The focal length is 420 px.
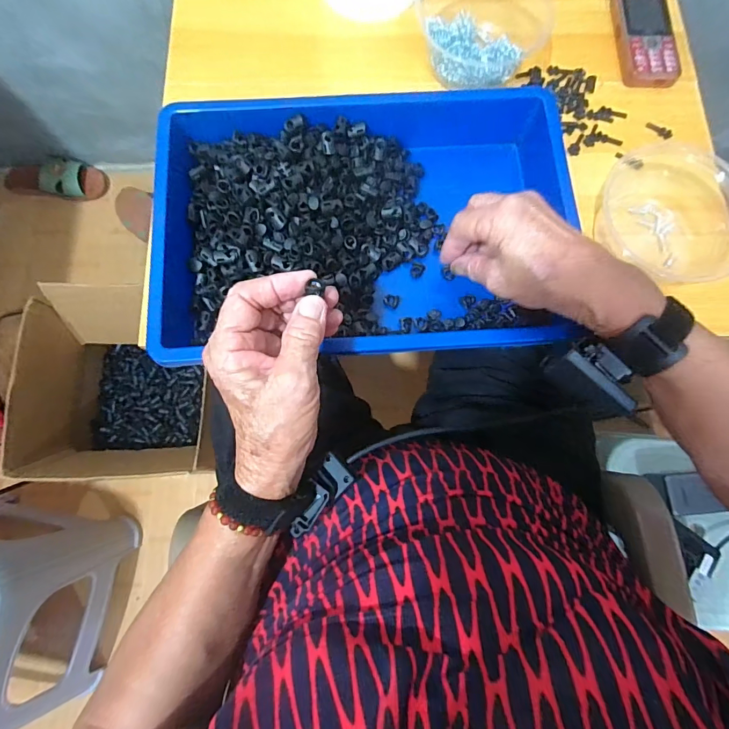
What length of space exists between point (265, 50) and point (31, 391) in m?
0.621

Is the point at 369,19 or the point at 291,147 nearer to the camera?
the point at 291,147

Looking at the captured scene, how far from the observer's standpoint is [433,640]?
24.1cm

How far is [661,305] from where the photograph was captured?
27.9 cm

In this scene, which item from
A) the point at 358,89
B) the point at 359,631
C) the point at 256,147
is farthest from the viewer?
the point at 358,89

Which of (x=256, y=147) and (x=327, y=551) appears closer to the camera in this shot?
(x=327, y=551)

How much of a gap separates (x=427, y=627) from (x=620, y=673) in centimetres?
9.9

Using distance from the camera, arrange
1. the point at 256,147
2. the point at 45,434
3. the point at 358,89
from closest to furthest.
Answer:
the point at 256,147 < the point at 358,89 < the point at 45,434

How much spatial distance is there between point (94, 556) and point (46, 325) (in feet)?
1.331

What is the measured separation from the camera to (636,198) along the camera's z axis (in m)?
0.441

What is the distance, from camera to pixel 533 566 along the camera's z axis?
26.4 centimetres

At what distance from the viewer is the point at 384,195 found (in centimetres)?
41.0

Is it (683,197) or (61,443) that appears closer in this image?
(683,197)

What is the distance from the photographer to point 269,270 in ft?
1.226

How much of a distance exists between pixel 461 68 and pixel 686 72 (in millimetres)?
263

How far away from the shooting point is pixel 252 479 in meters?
0.269

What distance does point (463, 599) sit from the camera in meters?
0.252

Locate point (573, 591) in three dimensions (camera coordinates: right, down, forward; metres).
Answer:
(0.127, 0.137, 0.255)

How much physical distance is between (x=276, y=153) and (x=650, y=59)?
1.406ft

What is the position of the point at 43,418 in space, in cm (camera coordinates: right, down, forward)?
(-54.2, 9.1, 71.0)

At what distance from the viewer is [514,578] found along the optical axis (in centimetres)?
25.7

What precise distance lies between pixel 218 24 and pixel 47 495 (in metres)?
0.885

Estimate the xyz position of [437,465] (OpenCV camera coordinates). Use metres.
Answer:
(0.063, 0.086, 0.360)
